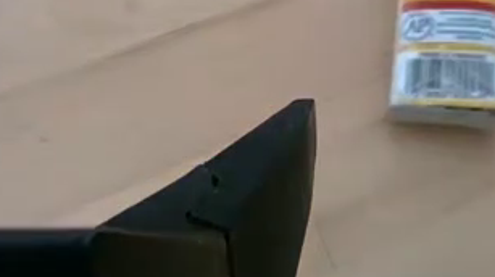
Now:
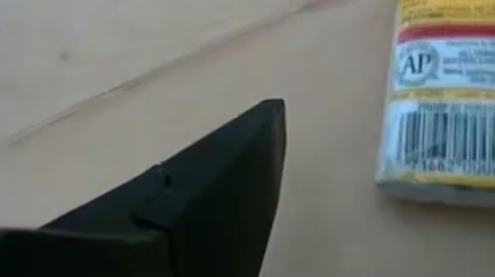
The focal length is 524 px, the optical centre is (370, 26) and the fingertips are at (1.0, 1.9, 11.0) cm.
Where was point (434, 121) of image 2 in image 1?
[431, 65]
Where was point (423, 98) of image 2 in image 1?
[422, 49]
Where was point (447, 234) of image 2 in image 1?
[436, 145]
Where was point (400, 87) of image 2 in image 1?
[405, 42]
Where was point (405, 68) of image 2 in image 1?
[409, 29]
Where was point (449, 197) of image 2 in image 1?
[439, 116]
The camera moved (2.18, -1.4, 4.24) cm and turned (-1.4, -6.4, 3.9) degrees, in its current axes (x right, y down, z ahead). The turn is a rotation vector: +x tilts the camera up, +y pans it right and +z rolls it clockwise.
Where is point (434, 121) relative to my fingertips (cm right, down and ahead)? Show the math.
Match in image 1: (431, 65)
Lens distortion: small
Without the rotation = (431, 65) rotated by (1.4, 6.4, -3.9) degrees = (493, 46)
Parallax in y = 46 − 121 = -75 px
Pixels from centre = 46 − 26 = 20 px
Depth = (focal length × move down − pixels from centre × move ahead) / parallax = (524 × (-1.4) − 20 × 4.24) / (-75) = (-733.6 − 84.8) / (-75) = -818.4 / (-75) = 10.9 cm
Right of the camera = (x − centre x) × depth / focal length = (434 − 370) × 10.9 / 524 = 1.3 cm
Down from the camera = (y − centre y) × depth / focal length = (121 − 26) × 10.9 / 524 = 2.0 cm
Offset = (right, down, depth) − fingertips = (1.3, 2.0, 10.9) − (1.0, 1.9, 11.0) = (0.3, 0.1, -0.1) cm
Is that point where the fingertips would close? yes
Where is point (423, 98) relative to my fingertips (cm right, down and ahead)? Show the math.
Match in image 1: (422, 49)
Lens distortion: small
Without the rotation = (422, 49) rotated by (1.4, 6.4, -3.9) degrees = (483, 31)
Parallax in y = 31 − 98 = -67 px
Pixels from centre = 31 − 26 = 5 px
Depth = (focal length × move down − pixels from centre × move ahead) / parallax = (524 × (-1.4) − 5 × 4.24) / (-67) = (-733.6 − 21.2) / (-67) = -754.8 / (-67) = 11.3 cm
Right of the camera = (x − centre x) × depth / focal length = (423 − 370) × 11.3 / 524 = 1.1 cm
Down from the camera = (y − centre y) × depth / focal length = (98 − 26) × 11.3 / 524 = 1.6 cm
Offset = (right, down, depth) − fingertips = (1.1, 1.6, 11.3) − (1.0, 1.9, 11.0) = (0.1, -0.3, 0.3) cm
Is that point where the fingertips would close? yes
